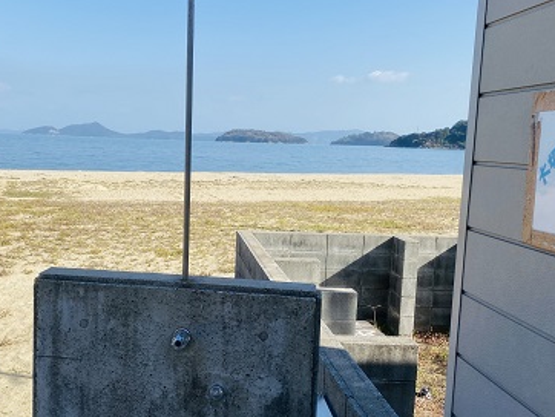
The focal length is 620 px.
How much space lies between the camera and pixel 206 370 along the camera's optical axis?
10.8 feet

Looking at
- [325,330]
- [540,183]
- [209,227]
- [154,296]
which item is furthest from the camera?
[209,227]

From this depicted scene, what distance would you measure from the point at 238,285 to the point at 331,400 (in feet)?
4.84

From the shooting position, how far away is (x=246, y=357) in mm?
3275

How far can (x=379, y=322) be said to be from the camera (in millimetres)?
9898

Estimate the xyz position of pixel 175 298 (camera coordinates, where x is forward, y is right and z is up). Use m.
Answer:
(3.26, -0.54, -0.48)

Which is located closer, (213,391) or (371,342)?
(213,391)

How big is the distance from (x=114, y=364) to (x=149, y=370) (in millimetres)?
199

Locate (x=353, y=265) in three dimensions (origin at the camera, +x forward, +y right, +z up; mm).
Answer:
(9796, 1165, -897)

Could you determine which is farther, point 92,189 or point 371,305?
point 92,189

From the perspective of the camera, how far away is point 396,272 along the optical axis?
9692mm

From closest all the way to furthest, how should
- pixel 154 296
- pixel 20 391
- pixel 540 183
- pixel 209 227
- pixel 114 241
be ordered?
pixel 540 183 → pixel 154 296 → pixel 20 391 → pixel 114 241 → pixel 209 227

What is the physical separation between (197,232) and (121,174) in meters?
31.9

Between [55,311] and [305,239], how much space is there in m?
6.36

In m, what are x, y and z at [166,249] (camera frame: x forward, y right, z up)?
(15.55, -2.81, -1.03)

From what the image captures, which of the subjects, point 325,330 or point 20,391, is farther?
point 20,391

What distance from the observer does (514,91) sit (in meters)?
2.47

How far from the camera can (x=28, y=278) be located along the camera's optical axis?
12238 mm

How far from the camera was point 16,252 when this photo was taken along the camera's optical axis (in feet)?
47.8

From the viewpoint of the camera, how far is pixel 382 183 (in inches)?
1794

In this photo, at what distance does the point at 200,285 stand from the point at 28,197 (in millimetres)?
26518

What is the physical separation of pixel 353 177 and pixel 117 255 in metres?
39.4

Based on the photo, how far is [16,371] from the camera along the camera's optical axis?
7.69 m
